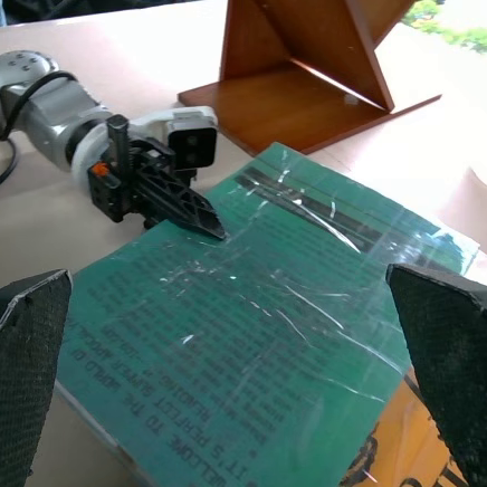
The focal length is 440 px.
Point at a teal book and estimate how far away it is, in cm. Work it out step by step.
Position in the image: (240, 361)
Endpoints: (116, 252), (382, 409)
Size in the image = √((382 − 116)² + (409 − 252)²) = 309 px
Actual size ≈ 15.6 cm
Distance from the camera = focal length × actual size / size in the image = 440 × 15.6 / 309 = 22.2 cm
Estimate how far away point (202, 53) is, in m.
0.584
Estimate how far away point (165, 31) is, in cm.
63.6
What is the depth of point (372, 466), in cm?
19.4
